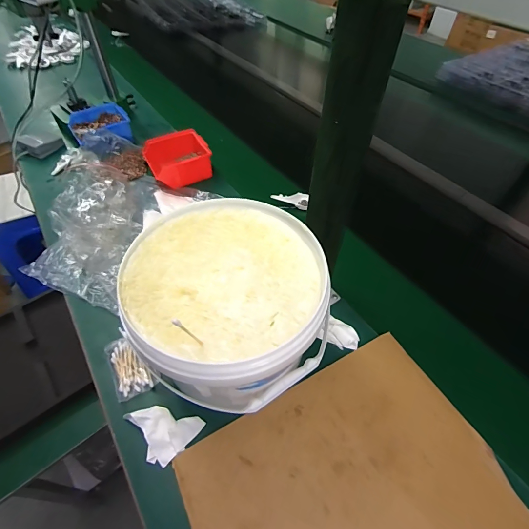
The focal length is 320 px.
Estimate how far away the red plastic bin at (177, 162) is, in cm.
75.5
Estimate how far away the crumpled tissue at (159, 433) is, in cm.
41.4
